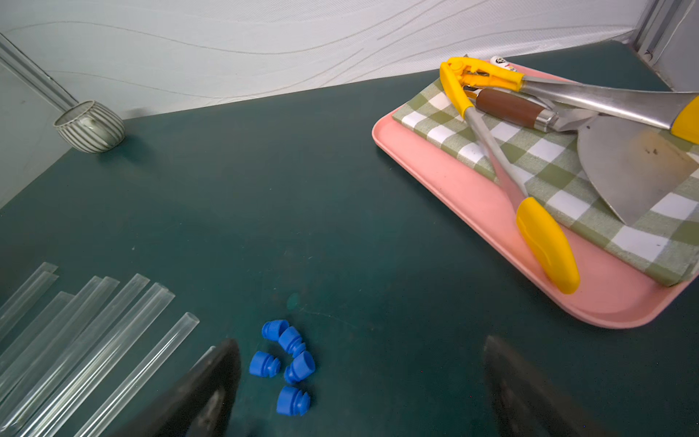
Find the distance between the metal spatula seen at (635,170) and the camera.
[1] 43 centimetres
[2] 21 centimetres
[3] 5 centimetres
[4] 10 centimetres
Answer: [2] 21 centimetres
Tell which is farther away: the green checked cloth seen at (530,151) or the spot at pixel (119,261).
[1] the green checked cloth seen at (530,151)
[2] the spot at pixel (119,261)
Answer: [2] the spot at pixel (119,261)
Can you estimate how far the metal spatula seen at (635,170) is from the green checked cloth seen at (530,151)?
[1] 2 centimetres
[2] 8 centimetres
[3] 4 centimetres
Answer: [2] 8 centimetres
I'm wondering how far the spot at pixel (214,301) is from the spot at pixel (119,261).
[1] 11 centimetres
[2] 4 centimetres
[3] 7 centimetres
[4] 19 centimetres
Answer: [4] 19 centimetres
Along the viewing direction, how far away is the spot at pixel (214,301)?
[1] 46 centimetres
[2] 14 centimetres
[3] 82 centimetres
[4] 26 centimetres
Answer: [4] 26 centimetres
